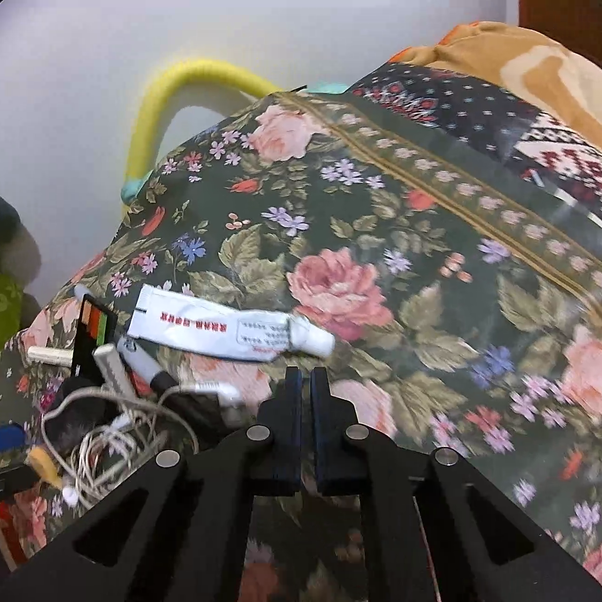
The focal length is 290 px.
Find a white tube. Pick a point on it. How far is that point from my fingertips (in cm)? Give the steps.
Where the fingertips would meet: pixel (301, 384), depth ≈ 12.9 cm
White tube: pixel (234, 331), depth ≈ 13.7 cm
Forward = object depth − fingertip depth = 13.7 − 12.9 = 0.8 cm
Right of the fingertips ≈ -3.3 cm
Down from the fingertips ≈ -2.4 cm
Distance = √(forward² + right² + down²) = √(0.8² + (-3.3)² + (-2.4)²) = 4.2 cm
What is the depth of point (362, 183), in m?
0.183
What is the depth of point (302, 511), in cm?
9.0
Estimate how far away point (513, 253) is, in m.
0.131
